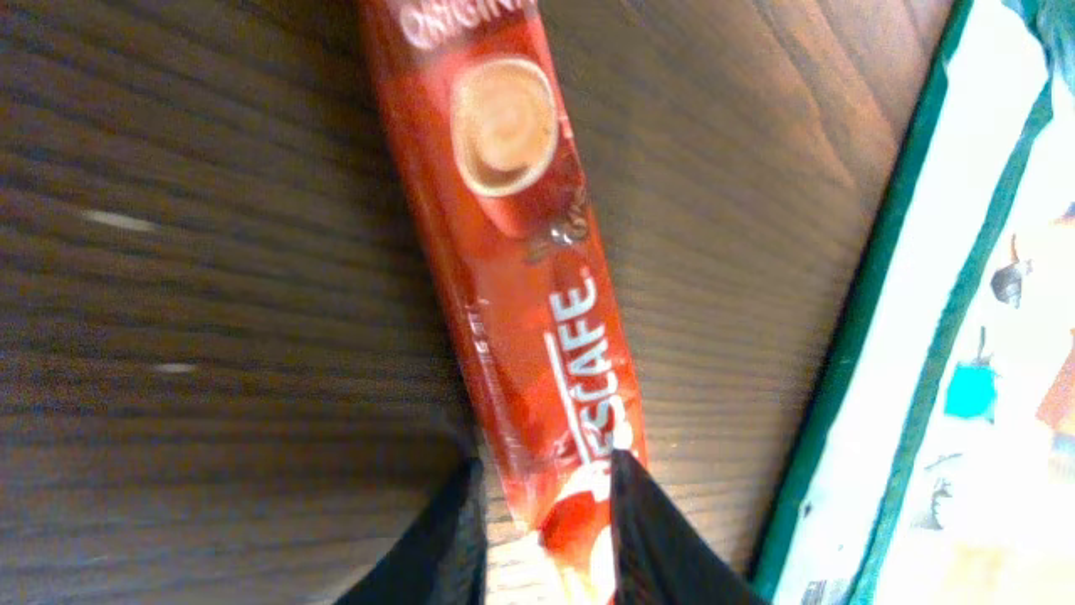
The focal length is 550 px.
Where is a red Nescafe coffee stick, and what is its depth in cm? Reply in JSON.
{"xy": [513, 220], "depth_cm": 7.3}
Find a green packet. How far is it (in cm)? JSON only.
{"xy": [941, 338], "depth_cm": 19.6}
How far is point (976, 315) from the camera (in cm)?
20.8
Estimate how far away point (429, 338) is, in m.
0.084
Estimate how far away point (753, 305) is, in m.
0.139
